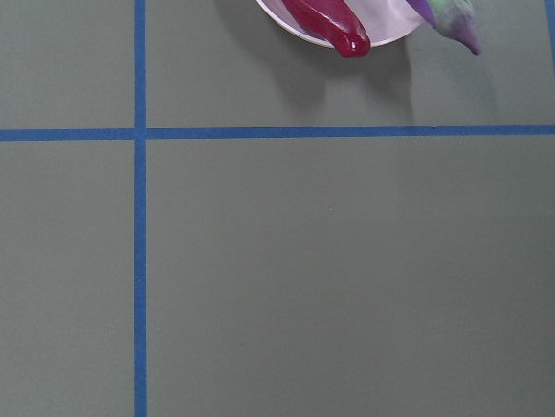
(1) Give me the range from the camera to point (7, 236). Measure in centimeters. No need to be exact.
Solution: about 37 centimeters
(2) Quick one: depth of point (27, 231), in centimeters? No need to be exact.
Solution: about 37 centimeters
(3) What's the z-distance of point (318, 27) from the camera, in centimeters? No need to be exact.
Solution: about 38 centimeters
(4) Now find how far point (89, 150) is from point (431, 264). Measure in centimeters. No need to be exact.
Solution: about 32 centimeters
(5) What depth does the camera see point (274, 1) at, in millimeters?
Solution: about 406 millimeters
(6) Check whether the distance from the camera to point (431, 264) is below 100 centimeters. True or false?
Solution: true
